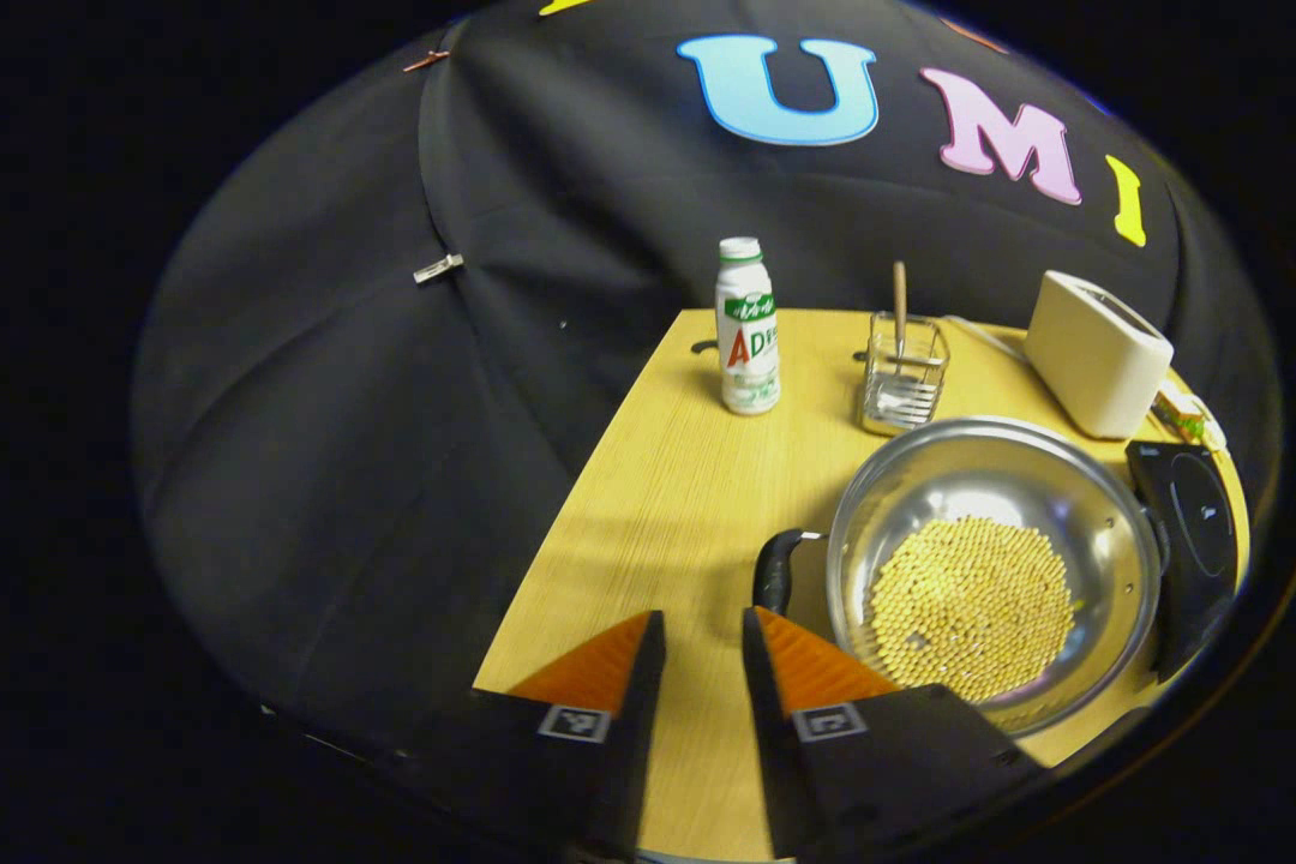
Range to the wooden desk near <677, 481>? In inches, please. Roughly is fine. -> 13 inches
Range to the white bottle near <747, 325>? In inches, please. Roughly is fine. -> 13 inches
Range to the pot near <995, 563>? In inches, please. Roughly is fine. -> 9 inches
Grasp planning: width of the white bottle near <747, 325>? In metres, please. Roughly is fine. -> 0.05 metres
